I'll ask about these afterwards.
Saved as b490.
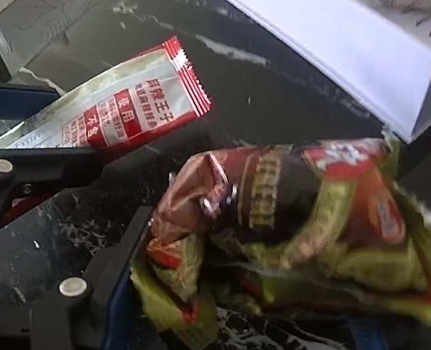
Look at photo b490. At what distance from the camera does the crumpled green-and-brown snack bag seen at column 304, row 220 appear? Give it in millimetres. Around 80 millimetres
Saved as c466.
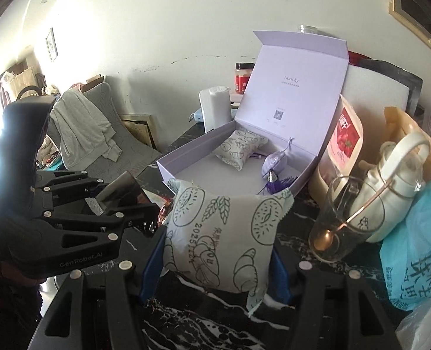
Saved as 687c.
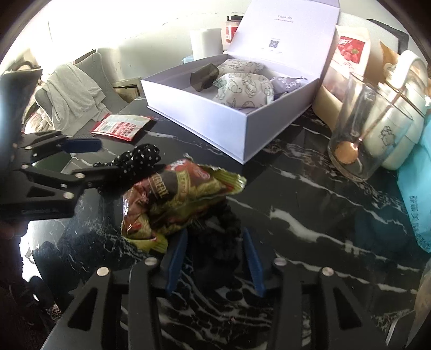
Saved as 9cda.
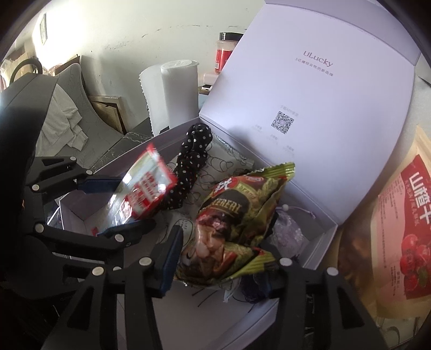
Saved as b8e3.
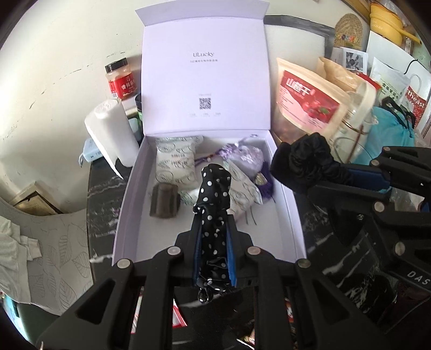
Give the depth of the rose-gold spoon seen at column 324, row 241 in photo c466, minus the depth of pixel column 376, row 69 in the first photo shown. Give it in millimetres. 36 millimetres
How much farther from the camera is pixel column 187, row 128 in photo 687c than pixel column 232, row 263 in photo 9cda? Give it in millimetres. 128 millimetres
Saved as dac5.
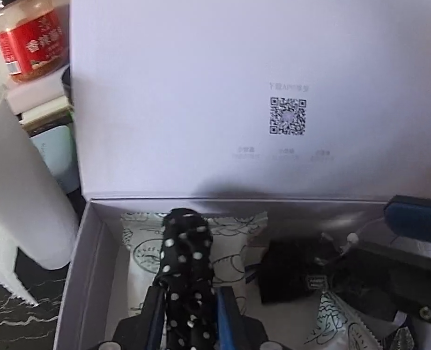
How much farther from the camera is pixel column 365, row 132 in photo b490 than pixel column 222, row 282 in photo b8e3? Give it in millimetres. 86 millimetres
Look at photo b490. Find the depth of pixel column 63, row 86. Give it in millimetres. Around 247 millimetres
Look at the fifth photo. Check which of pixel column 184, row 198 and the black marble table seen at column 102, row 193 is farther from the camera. The black marble table seen at column 102, row 193
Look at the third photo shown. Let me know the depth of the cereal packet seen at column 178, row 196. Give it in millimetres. Around 105 millimetres
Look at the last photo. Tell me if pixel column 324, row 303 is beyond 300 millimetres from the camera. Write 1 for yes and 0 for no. 0
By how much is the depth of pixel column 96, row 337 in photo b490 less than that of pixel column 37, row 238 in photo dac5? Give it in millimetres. 102 millimetres
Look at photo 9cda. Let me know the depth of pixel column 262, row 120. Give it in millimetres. Around 167 millimetres
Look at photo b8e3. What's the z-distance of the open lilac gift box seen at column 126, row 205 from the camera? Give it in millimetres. Around 219 millimetres
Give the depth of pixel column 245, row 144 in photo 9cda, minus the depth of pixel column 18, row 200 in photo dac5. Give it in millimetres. 38 millimetres
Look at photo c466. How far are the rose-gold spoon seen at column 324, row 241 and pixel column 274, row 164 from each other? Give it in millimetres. Around 163 millimetres
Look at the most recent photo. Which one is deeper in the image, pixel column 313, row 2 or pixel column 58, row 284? Pixel column 58, row 284
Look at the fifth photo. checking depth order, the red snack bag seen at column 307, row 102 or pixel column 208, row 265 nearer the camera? Pixel column 208, row 265
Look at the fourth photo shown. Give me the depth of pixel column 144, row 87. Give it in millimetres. Around 188 millimetres
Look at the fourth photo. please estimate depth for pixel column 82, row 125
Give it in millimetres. Around 565 millimetres
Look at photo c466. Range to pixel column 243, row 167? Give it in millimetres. Around 385 millimetres
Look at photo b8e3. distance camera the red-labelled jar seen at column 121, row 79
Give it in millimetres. Around 340 millimetres
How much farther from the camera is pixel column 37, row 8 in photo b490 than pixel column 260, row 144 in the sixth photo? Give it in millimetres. 561 millimetres
